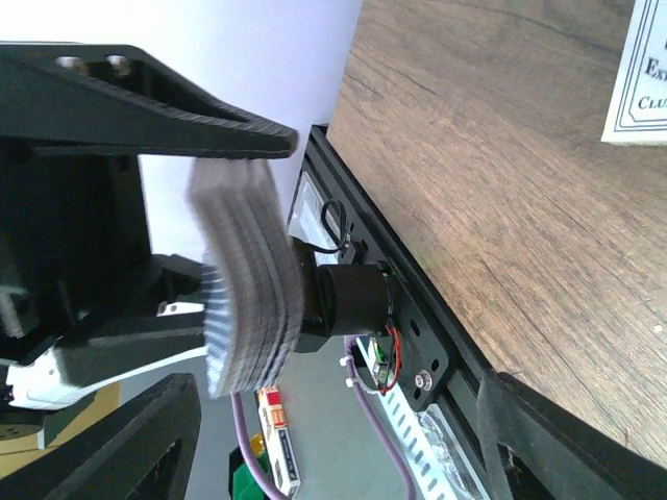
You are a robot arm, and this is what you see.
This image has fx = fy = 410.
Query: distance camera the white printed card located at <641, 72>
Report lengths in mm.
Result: 168
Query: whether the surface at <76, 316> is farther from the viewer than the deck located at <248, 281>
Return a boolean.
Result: True
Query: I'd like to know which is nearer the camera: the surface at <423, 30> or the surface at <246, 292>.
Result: surface at <246, 292>
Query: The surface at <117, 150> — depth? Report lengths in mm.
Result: 108
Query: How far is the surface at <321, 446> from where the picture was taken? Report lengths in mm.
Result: 519
